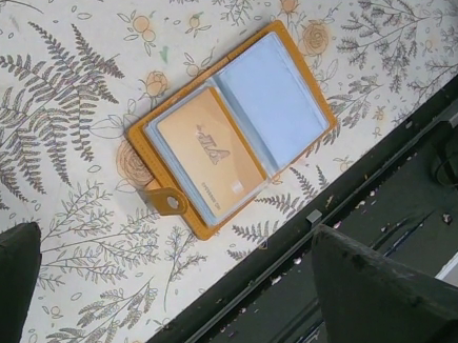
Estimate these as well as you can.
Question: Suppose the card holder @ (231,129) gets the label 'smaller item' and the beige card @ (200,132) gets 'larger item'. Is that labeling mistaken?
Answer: yes

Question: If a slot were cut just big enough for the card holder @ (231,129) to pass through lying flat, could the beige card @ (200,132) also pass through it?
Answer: yes

